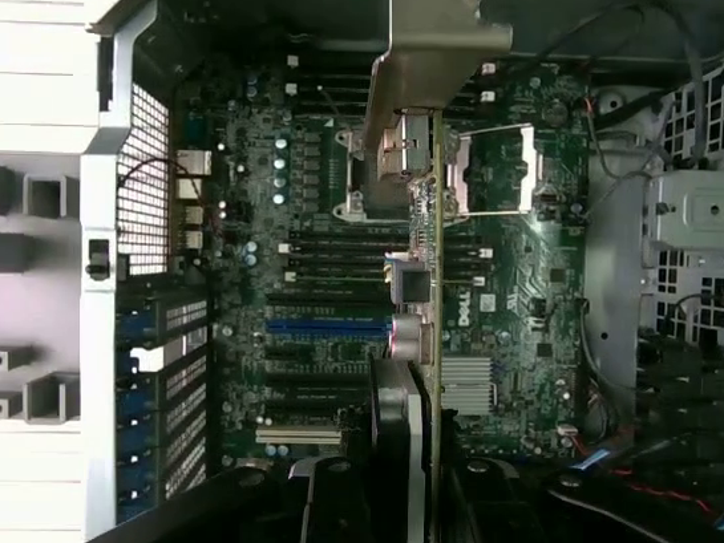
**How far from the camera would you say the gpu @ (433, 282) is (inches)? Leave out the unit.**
5.3

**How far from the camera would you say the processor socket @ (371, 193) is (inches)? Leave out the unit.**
15.6

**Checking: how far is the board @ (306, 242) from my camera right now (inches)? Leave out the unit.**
15.5

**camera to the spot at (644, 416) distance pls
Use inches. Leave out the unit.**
14.0

